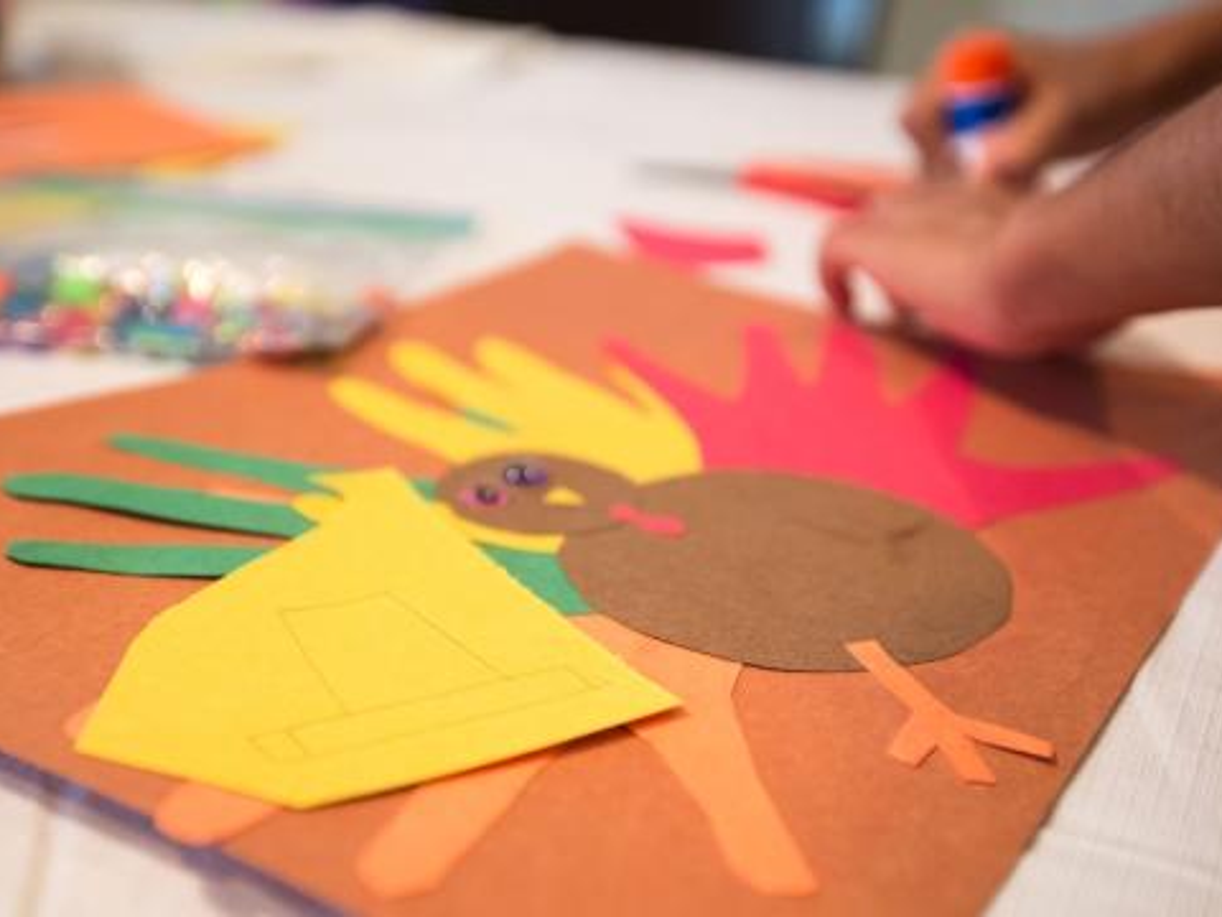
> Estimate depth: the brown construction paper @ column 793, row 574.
49.2cm
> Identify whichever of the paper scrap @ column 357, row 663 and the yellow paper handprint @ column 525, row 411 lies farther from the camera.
the yellow paper handprint
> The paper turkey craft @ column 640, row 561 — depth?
49.1cm
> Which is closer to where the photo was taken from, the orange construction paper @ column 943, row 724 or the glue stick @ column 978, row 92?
the orange construction paper
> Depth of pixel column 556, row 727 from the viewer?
42.5cm
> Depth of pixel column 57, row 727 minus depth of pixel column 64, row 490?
-8.3cm
